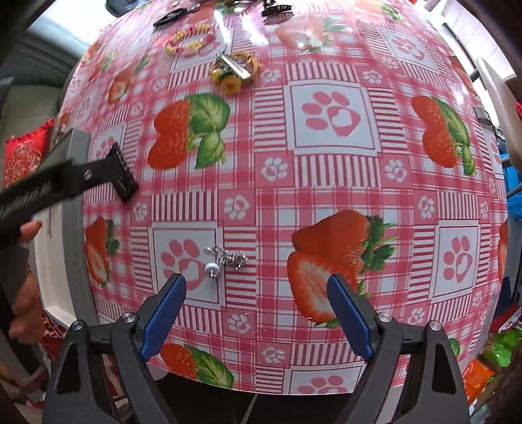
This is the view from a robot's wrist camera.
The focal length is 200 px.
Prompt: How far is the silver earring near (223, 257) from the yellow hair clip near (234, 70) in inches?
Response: 7in.

